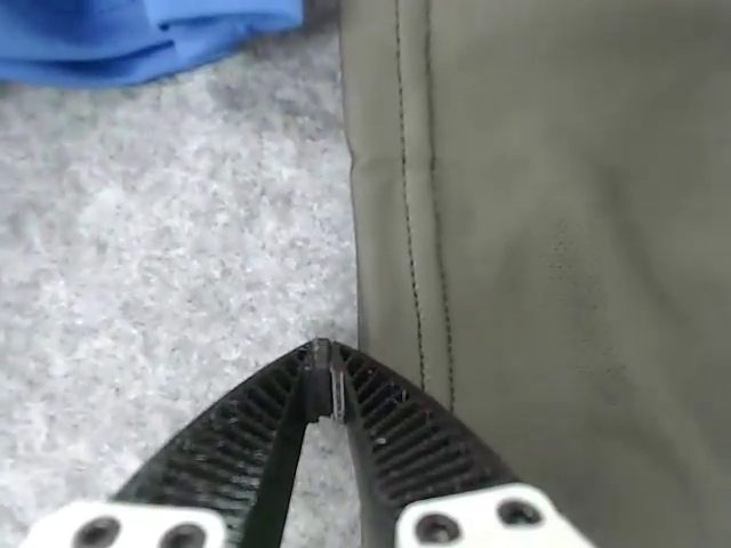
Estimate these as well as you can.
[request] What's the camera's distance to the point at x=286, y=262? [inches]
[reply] As far as I can tell, the point at x=286, y=262 is 4.9in from the camera.
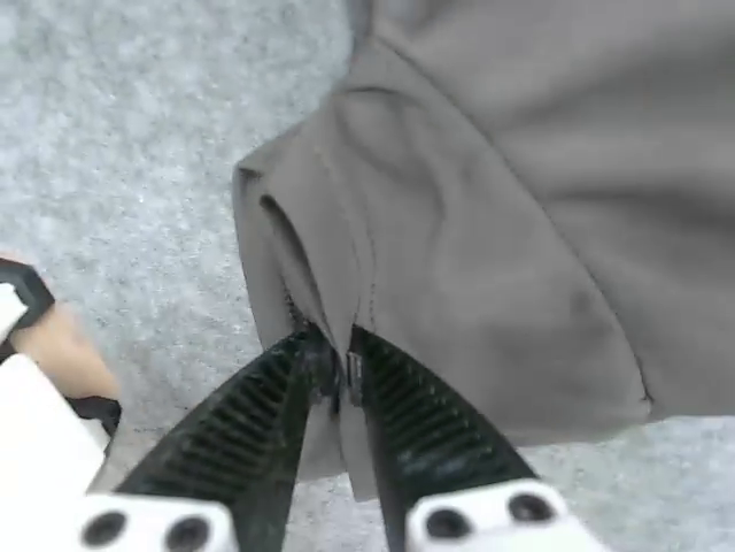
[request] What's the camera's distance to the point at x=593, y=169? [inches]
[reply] As far as I can tell, the point at x=593, y=169 is 5.2in from the camera.
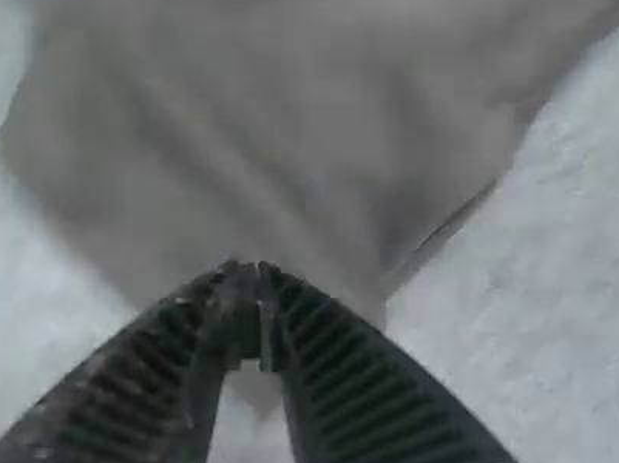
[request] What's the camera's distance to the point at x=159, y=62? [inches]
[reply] As far as I can tell, the point at x=159, y=62 is 7.3in from the camera.
